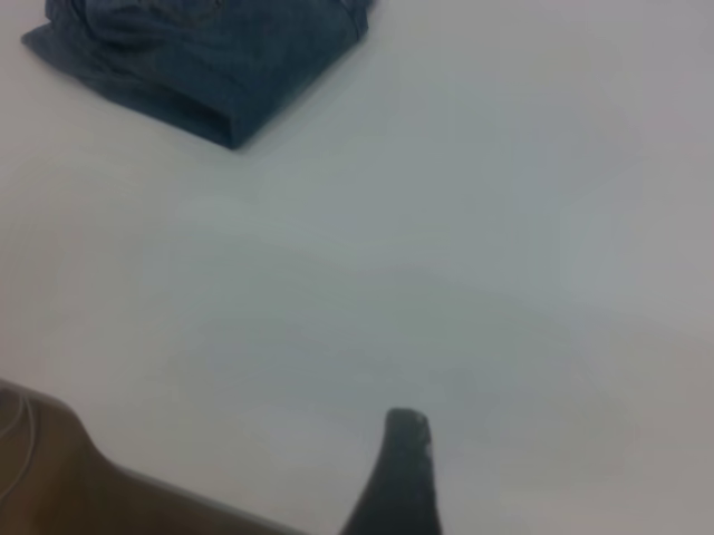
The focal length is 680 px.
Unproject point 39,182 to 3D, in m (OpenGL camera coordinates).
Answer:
(-0.232, 0.068, -0.510)

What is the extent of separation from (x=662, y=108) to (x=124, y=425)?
45.1cm

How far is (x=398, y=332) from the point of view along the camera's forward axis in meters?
0.432

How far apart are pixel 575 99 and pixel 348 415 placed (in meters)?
0.313

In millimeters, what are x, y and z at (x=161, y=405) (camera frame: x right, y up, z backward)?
(-114, -79, -411)

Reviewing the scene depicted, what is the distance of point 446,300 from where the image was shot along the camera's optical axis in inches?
17.47

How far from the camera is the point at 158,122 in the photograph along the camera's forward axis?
1.766 ft

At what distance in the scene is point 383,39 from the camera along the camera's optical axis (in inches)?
22.94

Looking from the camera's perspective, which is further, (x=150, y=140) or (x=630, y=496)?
(x=150, y=140)

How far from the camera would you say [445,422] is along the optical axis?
40.0cm

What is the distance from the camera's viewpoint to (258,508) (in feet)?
1.233

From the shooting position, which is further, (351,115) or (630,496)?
(351,115)

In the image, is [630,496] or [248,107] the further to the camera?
[248,107]

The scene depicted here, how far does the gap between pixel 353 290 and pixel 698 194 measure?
0.256 m

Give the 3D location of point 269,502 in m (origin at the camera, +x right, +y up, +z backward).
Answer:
(-0.045, -0.127, -0.378)

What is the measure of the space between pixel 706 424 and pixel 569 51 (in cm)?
32.1

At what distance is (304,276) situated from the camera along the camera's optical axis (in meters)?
0.457

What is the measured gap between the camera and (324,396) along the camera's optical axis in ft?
1.349

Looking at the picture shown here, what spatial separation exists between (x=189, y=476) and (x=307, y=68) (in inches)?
13.23

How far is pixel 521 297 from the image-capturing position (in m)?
0.444

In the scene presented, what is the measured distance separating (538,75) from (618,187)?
0.124 metres
